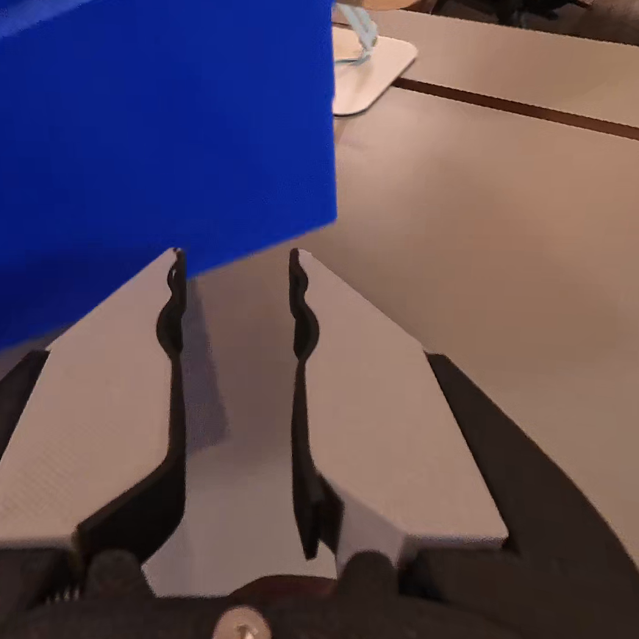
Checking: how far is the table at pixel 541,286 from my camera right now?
Approximately 36.7 cm.
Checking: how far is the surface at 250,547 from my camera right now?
Approximately 25.2 cm.
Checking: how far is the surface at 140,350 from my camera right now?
Approximately 9.0 cm.
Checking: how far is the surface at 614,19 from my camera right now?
Approximately 231.6 cm.
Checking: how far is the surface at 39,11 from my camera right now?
Approximately 9.6 cm.
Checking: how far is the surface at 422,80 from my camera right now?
Approximately 53.2 cm.
